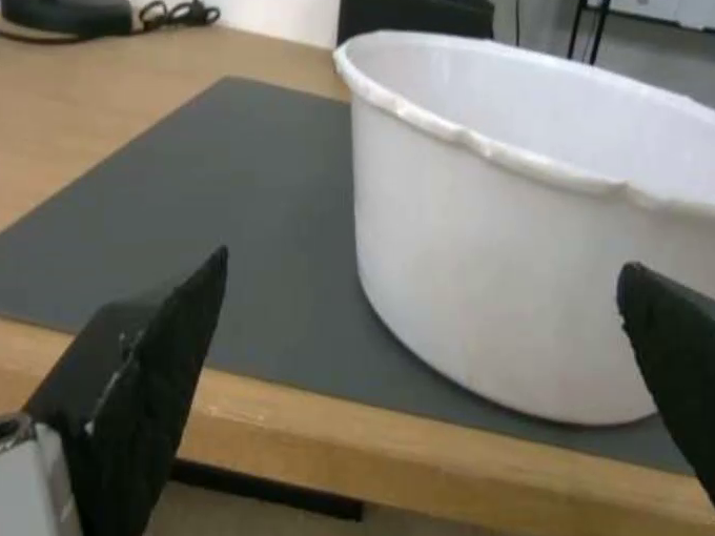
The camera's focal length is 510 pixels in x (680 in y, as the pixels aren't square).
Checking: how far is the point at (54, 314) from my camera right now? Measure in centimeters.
24.1 cm
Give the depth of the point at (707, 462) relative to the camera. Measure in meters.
0.092 m
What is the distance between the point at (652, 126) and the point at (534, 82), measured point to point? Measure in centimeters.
8.3 cm
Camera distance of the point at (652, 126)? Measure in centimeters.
31.1 cm
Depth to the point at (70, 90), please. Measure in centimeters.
47.5 cm
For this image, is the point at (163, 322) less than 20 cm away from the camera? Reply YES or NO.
YES
